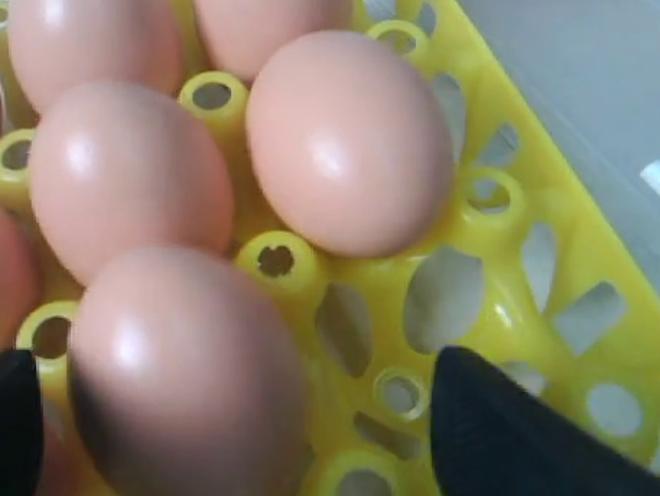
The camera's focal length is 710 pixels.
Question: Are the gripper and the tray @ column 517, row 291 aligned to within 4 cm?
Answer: no

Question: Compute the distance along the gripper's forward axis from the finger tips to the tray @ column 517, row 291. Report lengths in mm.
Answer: 35

